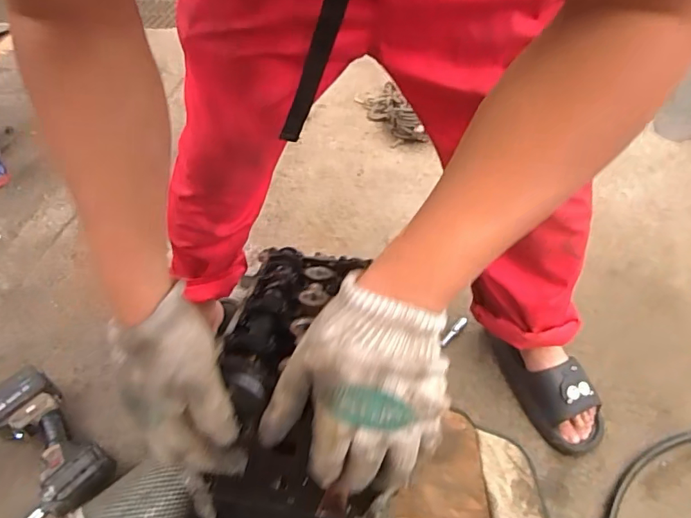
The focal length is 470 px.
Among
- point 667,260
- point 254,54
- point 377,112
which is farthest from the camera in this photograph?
point 377,112

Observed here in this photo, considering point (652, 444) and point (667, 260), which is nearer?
point (652, 444)

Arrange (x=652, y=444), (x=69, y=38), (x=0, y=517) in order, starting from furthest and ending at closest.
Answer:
(x=652, y=444) → (x=0, y=517) → (x=69, y=38)

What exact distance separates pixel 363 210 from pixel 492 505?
73.3 centimetres

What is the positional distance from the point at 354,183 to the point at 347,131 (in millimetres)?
268

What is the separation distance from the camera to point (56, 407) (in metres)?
0.793

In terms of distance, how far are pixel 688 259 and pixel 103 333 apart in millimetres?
1322

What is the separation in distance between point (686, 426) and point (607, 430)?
145 millimetres

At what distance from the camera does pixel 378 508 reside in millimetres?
415

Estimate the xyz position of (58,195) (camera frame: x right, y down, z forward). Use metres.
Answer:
(-0.800, -0.178, 1.203)

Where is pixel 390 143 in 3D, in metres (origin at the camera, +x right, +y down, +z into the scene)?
(0.123, -0.353, 1.484)

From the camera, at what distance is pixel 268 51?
506 mm

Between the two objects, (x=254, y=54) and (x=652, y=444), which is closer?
(x=254, y=54)

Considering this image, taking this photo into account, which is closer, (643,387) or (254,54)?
(254,54)

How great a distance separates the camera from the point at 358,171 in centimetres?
137.4

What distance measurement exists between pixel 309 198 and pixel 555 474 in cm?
82.2

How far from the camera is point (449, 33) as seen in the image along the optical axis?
530 mm

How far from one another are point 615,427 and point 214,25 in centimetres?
88.7

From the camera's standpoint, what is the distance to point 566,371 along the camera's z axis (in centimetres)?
86.6

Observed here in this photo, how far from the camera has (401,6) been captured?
1.670 feet

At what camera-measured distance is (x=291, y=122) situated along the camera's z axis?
0.525 metres

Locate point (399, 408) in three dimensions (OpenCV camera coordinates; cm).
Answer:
(3.3, 10.0, 31.6)

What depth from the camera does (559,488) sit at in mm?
808
